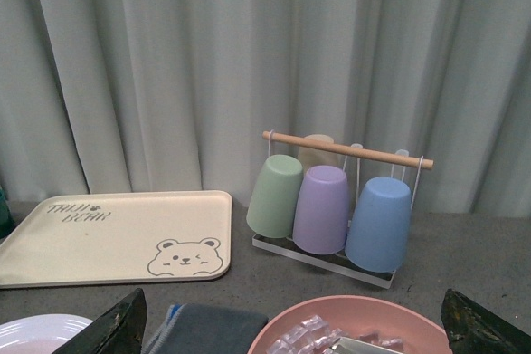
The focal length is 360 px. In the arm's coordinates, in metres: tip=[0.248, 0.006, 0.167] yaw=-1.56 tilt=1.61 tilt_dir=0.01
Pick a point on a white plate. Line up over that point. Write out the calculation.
White plate: at (20, 343)
Where the gripper would land: below the image
Gap right in the image: about -0.287 m
Gap up in the image: about 0.214 m
Image right, in the arm's axes = (cos(yaw), sin(yaw)) = (cos(-1.56), sin(-1.56)) = (0.011, -1.000)
Image up, in the arm's axes = (-sin(yaw), cos(yaw)) = (1.000, 0.011)
Move = gap right * image right + gap up * image up = -0.287 * (0.011, -1.000) + 0.214 * (1.000, 0.011) = (0.211, 0.289) m
Target = tip + move = (0.248, 0.006) + (0.211, 0.289) = (0.459, 0.295) m
Length of the move = sqrt(0.211^2 + 0.289^2) = 0.358 m
Lined up before moving (within 0.02 m)? 0.358 >= 0.02, so no
